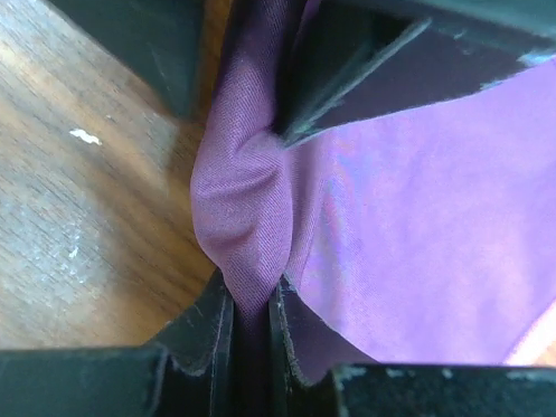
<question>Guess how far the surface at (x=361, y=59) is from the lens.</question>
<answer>I'd estimate 0.072 meters.</answer>
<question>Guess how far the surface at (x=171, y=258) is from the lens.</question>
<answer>I'd estimate 0.144 meters.</answer>
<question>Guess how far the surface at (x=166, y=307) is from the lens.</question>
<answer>I'd estimate 0.147 meters.</answer>
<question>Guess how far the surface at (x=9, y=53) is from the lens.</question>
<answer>I'd estimate 0.121 meters.</answer>
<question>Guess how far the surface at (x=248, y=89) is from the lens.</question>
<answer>I'd estimate 0.127 meters.</answer>
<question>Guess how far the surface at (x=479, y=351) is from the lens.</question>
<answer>I'd estimate 0.188 meters.</answer>
